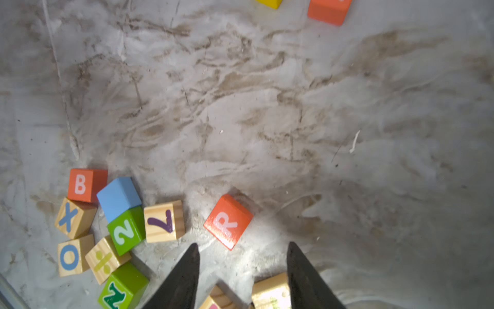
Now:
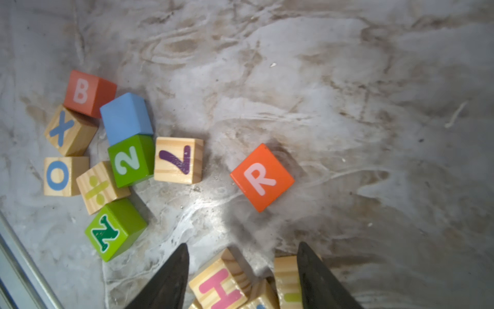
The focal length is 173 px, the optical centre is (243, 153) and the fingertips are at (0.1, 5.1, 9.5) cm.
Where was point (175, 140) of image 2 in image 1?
[158, 207]
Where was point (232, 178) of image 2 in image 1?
[206, 228]
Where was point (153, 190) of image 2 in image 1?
[149, 250]
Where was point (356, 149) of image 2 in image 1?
[294, 182]
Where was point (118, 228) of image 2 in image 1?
[124, 291]
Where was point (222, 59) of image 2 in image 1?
[184, 135]
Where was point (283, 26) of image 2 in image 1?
[223, 103]
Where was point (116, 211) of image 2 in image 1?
[121, 276]
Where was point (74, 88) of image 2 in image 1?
[74, 183]
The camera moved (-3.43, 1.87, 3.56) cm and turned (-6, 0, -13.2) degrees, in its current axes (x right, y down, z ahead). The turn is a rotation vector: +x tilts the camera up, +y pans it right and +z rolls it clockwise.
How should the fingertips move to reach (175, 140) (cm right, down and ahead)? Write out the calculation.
Same point in image 1: (158, 207)
Lens distortion: small, but non-square pixels can throw off triangulation
Depth by eye: about 12.0 cm
Right of the camera = (x - centre x) * depth / focal length = (175 - 243) * 12.0 / 173 = -4.7 cm
Down from the camera = (y - centre y) * depth / focal length = (140 - 153) * 12.0 / 173 = -0.9 cm
From the fingertips = (right, down, depth) - fingertips = (-4.7, -0.9, 12.0) - (0.1, 5.1, 9.5) = (-4.8, -6.0, 2.5) cm
Would closing now pinch that exact spot? no
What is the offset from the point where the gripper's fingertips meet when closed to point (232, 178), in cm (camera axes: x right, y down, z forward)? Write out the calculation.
Same point in image 1: (206, 228)
Lens distortion: small
With the camera's turn undone = (206, 228) rotated by (6, 0, 13.2) degrees = (194, 198)
Disparity in x = 194 - 232 = -38 px
Pixels from centre = 194 - 243 = -49 px
Depth = (focal length * move right - pixels from centre * move ahead) / disparity = (173 * (-3.43) - (-49) * 3.56) / (-38) = (-593.39 - (-174.44)) / (-38) = -418.95 / (-38) = 11.0 cm
Right of the camera = (x - centre x) * depth / focal length = (232 - 243) * 11.0 / 173 = -0.7 cm
Down from the camera = (y - centre y) * depth / focal length = (178 - 153) * 11.0 / 173 = 1.6 cm
From the fingertips = (right, down, depth) - fingertips = (-0.7, 1.6, 11.0) - (0.1, 5.1, 9.5) = (-0.8, -3.5, 1.5) cm
Would closing now pinch that exact spot? no
